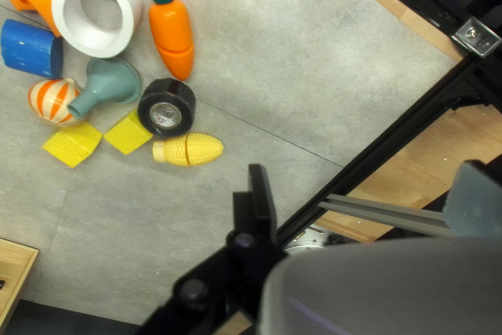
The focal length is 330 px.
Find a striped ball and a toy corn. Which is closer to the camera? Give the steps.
Striped ball: pixel (54, 100), depth: about 30.9 cm
Toy corn: pixel (187, 149), depth: about 36.2 cm
Depths: 30.9 < 36.2
Answer: striped ball
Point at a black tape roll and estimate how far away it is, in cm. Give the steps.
Position in the image: (167, 107)
Opposite edges: (140, 100), (194, 114)
Size in pixels = sqrt((194 - 140)^2 + (114 - 100)^2) = 56 px
Real size: about 5.4 cm
Depth = focal length * real size / size in pixels = 330 * 5.4 / 56 = 31.8 cm
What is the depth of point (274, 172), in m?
0.427
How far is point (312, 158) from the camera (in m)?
0.409
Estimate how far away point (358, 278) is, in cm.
7.3
